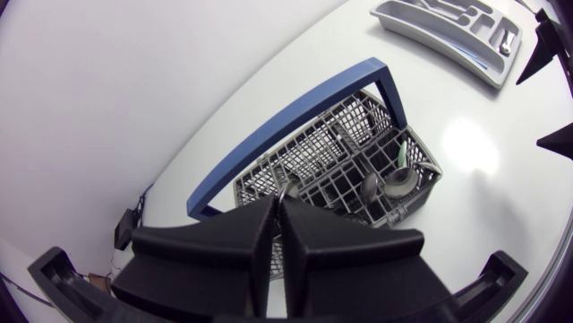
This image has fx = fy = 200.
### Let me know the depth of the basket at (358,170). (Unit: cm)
18.7 centimetres

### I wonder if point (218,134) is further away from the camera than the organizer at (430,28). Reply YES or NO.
YES

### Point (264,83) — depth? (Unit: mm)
584 millimetres

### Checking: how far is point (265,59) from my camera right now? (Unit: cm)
64.5 centimetres

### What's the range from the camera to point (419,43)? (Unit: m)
0.333 metres

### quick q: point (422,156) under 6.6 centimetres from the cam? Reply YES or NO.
NO

